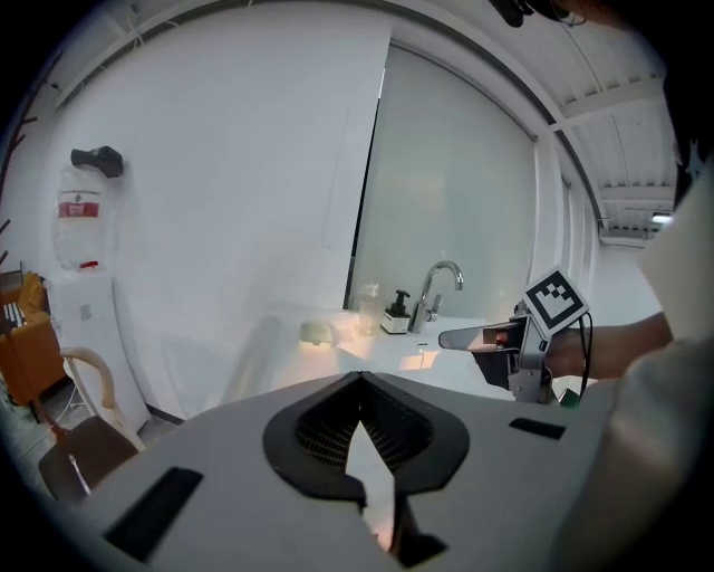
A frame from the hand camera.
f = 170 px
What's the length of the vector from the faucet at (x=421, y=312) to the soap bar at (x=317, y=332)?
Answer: Roughly 0.349 m
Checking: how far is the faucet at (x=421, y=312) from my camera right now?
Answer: Roughly 0.556 m
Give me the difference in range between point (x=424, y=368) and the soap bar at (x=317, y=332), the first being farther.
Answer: Roughly 0.073 m
